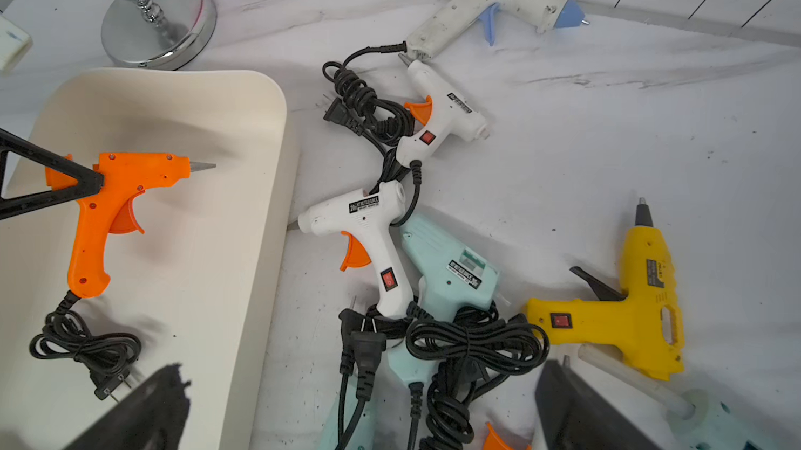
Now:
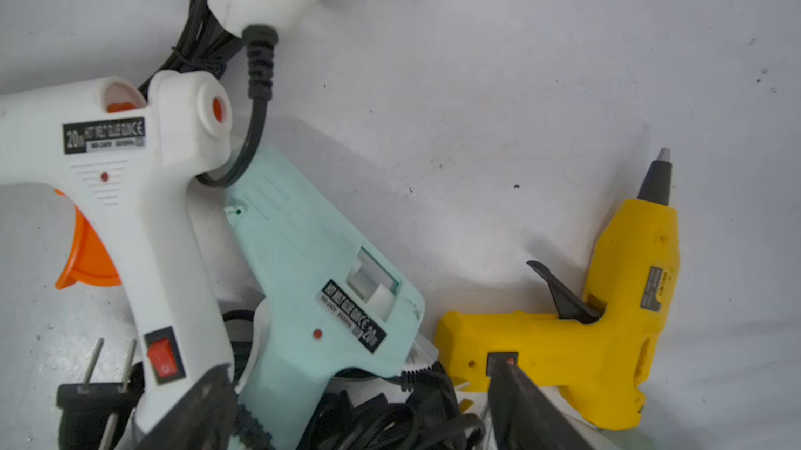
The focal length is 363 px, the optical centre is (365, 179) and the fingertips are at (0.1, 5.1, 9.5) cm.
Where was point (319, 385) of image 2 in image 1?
[454, 304]
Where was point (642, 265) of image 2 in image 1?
[640, 260]
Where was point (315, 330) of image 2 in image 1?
[447, 281]
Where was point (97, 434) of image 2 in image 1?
[358, 326]
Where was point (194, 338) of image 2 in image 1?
[399, 273]
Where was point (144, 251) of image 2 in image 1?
[380, 242]
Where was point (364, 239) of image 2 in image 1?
[466, 247]
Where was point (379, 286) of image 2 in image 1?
[476, 266]
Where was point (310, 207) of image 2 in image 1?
[439, 232]
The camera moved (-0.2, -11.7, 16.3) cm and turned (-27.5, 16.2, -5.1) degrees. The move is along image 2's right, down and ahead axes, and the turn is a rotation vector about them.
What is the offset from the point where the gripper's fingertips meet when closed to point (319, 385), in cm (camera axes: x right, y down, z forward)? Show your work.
In image 1: (454, 304)
Lens distortion: small
Without the rotation = (454, 304) rotated by (27.5, -16.2, 5.1) degrees = (343, 125)
Parallax in y = 125 - 385 = -260 px
Pixels from centre = 125 - 179 = -54 px
Depth = (focal length * move down - pixels from centre * move ahead) / parallax = (363 * (-11.7) - (-54) * 16.3) / (-260) = (-4247.1 - (-880.2)) / (-260) = -3366.9 / (-260) = 12.9 cm
Right of the camera ≈ -1.7 cm
Down from the camera ≈ 6.8 cm
Offset = (right, down, depth) - fingertips = (-1.7, 6.8, 12.9) - (0.1, 5.1, 9.5) = (-1.8, 1.7, 3.4) cm
Between the fingers? no
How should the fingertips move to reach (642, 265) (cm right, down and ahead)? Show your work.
In image 1: (640, 260)
Lens distortion: small
Without the rotation = (640, 260) rotated by (27.5, -16.2, 5.1) degrees = (503, 99)
Parallax in y = 99 - 265 = -166 px
Pixels from centre = 99 - 179 = -80 px
Depth = (focal length * move down - pixels from centre * move ahead) / parallax = (363 * (-11.7) - (-80) * 16.3) / (-166) = (-4247.1 - (-1304)) / (-166) = -2943.1 / (-166) = 17.7 cm
Right of the camera ≈ 13.5 cm
Down from the camera ≈ 3.9 cm
Offset = (right, down, depth) - fingertips = (13.5, 3.9, 17.7) - (0.1, 5.1, 9.5) = (13.4, -1.2, 8.2) cm
Between the fingers? no
